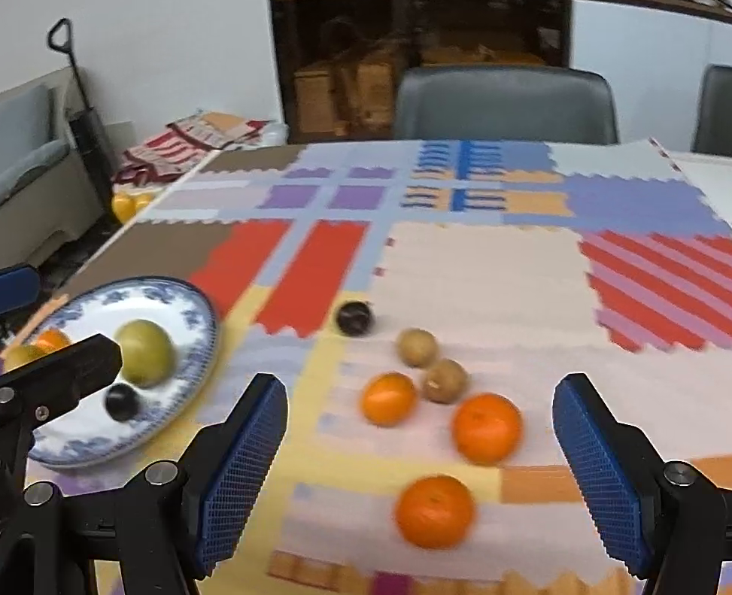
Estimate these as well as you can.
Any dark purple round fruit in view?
yes
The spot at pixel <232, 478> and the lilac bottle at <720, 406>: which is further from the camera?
I can't find the lilac bottle in this picture.
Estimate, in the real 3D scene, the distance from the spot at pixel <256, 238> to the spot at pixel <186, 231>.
approx. 0.102 meters
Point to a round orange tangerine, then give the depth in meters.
<434, 511>, 0.200 meters
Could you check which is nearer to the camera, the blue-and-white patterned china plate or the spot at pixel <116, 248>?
the blue-and-white patterned china plate
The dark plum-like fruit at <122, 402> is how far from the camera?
approx. 0.283 meters
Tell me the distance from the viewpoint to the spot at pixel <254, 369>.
approx. 0.331 meters
